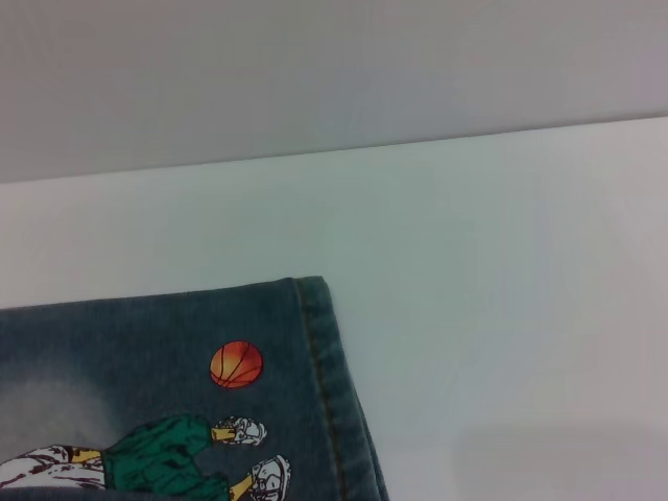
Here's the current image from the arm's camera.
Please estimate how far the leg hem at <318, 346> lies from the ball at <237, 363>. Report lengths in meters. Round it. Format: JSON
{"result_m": 0.04}
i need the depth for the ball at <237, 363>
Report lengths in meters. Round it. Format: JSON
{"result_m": 0.33}
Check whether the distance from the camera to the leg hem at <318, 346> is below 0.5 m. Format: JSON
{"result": true}
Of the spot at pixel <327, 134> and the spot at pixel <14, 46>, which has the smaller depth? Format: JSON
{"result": "spot at pixel <14, 46>"}
